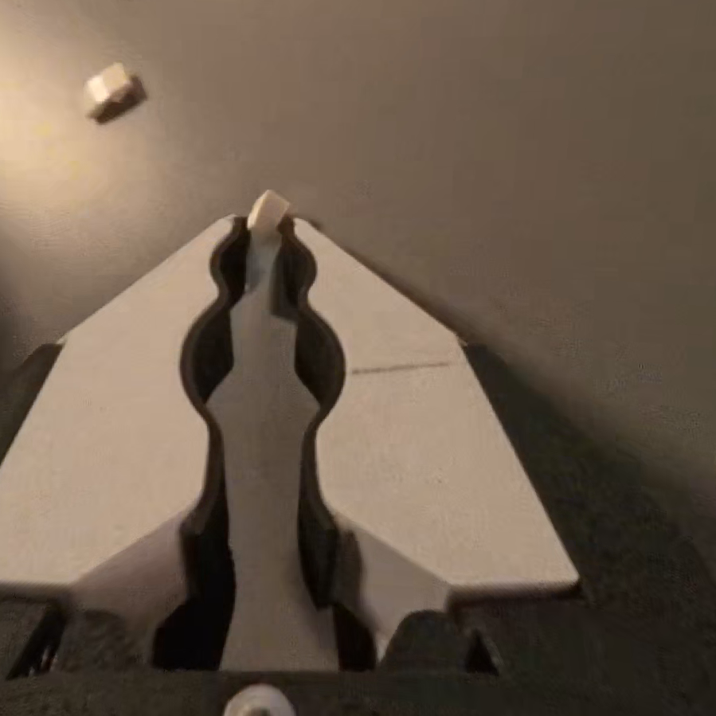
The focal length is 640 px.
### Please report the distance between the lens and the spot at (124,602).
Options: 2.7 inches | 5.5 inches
2.7 inches

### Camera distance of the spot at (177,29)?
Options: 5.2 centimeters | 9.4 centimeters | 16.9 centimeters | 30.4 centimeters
16.9 centimeters

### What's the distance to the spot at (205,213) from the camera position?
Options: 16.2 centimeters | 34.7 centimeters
16.2 centimeters

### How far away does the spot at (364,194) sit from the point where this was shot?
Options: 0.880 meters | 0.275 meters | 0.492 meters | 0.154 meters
0.154 meters

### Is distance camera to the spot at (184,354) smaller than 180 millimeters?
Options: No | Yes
Yes

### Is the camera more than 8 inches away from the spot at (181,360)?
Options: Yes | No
No

